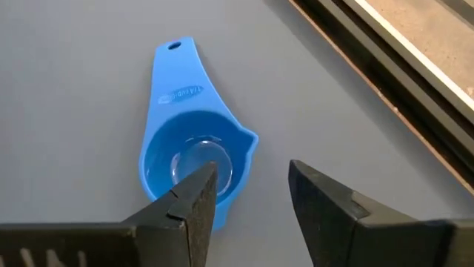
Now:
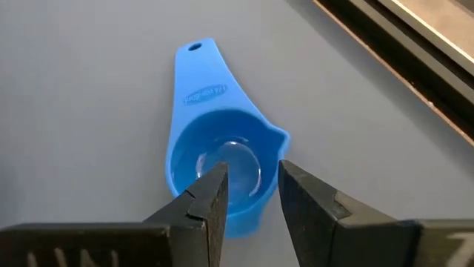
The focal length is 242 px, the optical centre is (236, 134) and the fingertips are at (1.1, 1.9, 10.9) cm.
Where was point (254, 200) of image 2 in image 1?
[221, 199]
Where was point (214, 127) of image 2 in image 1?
[188, 127]
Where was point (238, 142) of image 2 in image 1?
[211, 141]
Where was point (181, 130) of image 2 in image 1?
[156, 130]
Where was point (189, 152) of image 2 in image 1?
[163, 151]
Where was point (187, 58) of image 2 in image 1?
[166, 57]
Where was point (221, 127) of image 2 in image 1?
[194, 127]
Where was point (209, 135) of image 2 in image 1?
[181, 136]
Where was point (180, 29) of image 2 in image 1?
[160, 27]
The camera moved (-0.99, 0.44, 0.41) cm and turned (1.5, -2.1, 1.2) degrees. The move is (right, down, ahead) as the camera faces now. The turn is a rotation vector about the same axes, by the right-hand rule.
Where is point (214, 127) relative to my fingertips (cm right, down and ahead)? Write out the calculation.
Match in image 1: (188, 127)
Lens distortion: small
Without the rotation = (188, 127) rotated by (-1.5, 2.1, -1.2) degrees = (197, 134)
Shift in x = 197 - 214 = -17 px
Pixels from centre = 197 - 236 = -39 px
Depth = (focal length × move right - pixels from centre × move ahead) / shift = (242 × (-0.99) - (-39) × 0.41) / (-17) = (-239.58 - (-15.99)) / (-17) = -223.59 / (-17) = 13.2 cm
Right of the camera = (x - centre x) × depth / focal length = (214 - 236) × 13.2 / 242 = -1.2 cm
Down from the camera = (y - centre y) × depth / focal length = (127 - 134) × 13.2 / 242 = -0.4 cm
From the fingertips = (right, down, depth) - fingertips = (-1.2, -0.4, 13.2) - (1.1, 1.9, 10.9) = (-2.3, -2.3, 2.3) cm
If I closed now, would that point be between the fingertips? no
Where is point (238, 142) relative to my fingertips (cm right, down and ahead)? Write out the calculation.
Match in image 1: (211, 141)
Lens distortion: small
Without the rotation = (211, 141) rotated by (-1.5, 2.1, -1.2) degrees = (220, 148)
Shift in x = 220 - 238 = -18 px
Pixels from centre = 220 - 236 = -16 px
Depth = (focal length × move right - pixels from centre × move ahead) / shift = (242 × (-0.99) - (-16) × 0.41) / (-18) = (-239.58 - (-6.56)) / (-18) = -233.02 / (-18) = 12.9 cm
Right of the camera = (x - centre x) × depth / focal length = (238 - 236) × 12.9 / 242 = 0.1 cm
Down from the camera = (y - centre y) × depth / focal length = (142 - 134) × 12.9 / 242 = 0.4 cm
From the fingertips = (right, down, depth) - fingertips = (0.1, 0.4, 12.9) - (1.1, 1.9, 10.9) = (-1.0, -1.5, 2.0) cm
If I closed now, would that point be between the fingertips? no
